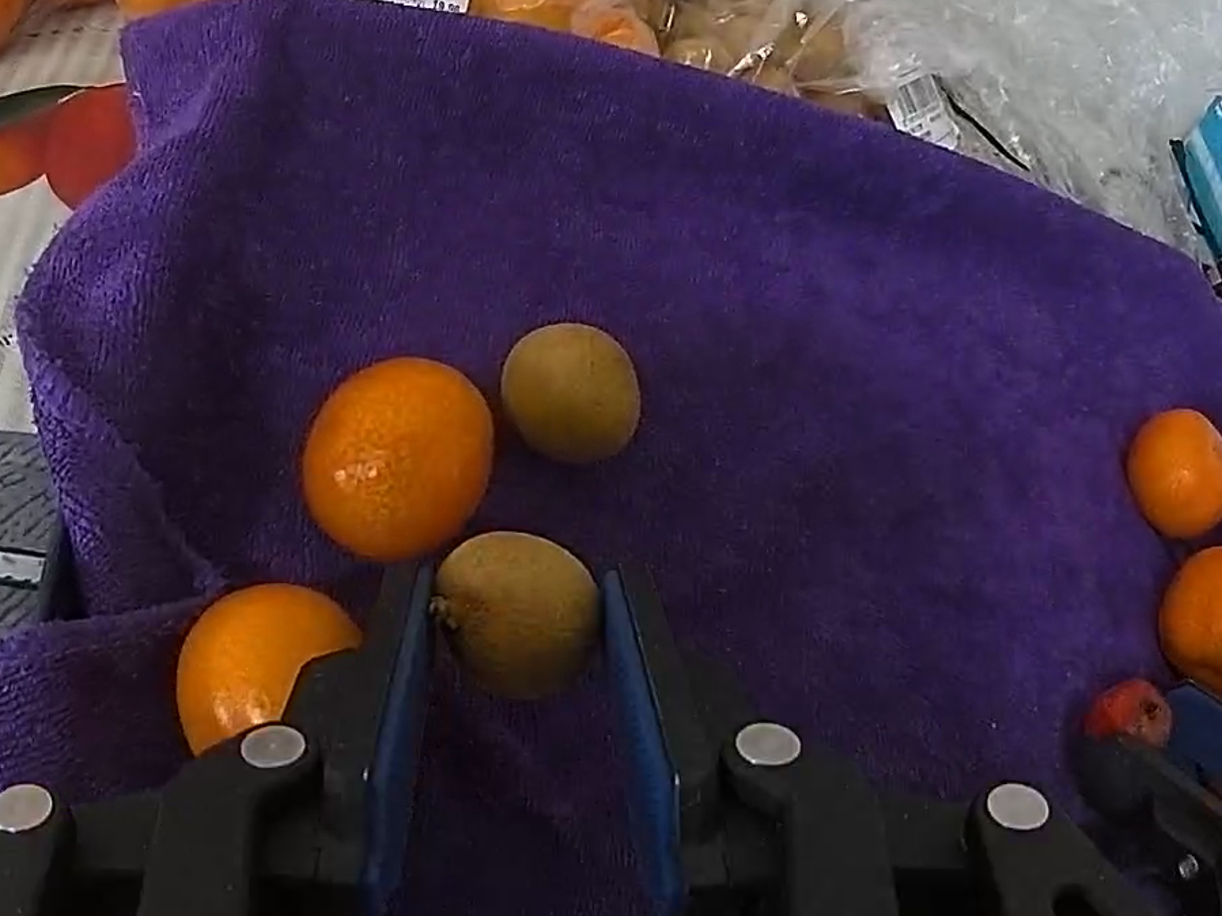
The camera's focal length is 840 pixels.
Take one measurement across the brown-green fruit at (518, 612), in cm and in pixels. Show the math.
Actual span ≈ 2.4 cm
Edge pixels: (518, 533), (518, 699)
Span in pixels = 699 − 533 = 166 px
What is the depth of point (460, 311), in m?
0.179
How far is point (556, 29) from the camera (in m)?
0.213
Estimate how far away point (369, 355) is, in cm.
16.7
